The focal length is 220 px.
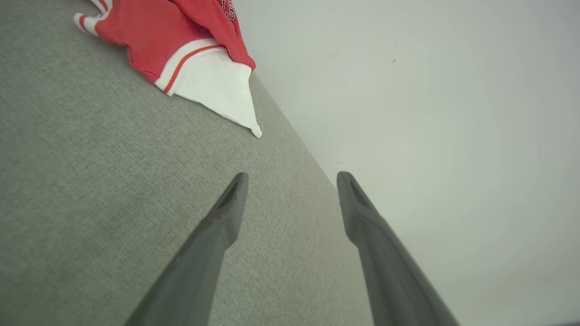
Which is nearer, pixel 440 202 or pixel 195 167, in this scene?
pixel 195 167

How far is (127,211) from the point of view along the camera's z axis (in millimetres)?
142

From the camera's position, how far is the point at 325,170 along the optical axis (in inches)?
27.04

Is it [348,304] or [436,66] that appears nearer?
[348,304]

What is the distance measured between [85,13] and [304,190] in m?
0.30

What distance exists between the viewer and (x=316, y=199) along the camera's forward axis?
371 millimetres

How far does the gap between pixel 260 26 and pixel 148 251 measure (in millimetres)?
534

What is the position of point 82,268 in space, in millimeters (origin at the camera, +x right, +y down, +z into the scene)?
(-115, 53, 116)

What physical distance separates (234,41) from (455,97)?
1.760 ft

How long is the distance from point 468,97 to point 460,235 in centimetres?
49.3

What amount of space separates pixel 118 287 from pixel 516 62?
30.58 inches

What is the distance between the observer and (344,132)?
0.61m

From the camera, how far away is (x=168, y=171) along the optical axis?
0.569ft

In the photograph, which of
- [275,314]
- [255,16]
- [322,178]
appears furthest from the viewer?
[255,16]

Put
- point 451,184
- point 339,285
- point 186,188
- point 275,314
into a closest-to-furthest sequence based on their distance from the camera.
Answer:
point 186,188 < point 275,314 < point 339,285 < point 451,184

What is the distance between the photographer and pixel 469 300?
37.12 inches

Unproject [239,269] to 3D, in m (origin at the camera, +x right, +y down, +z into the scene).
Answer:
(-0.045, 0.086, 0.193)

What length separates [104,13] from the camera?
0.16 m

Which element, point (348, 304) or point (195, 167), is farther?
point (348, 304)

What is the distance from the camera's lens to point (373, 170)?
666 mm

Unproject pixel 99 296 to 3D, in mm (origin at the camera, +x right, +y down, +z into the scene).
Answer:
(-107, 69, 117)

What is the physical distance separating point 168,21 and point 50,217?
0.20 meters

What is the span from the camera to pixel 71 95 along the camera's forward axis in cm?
13.8
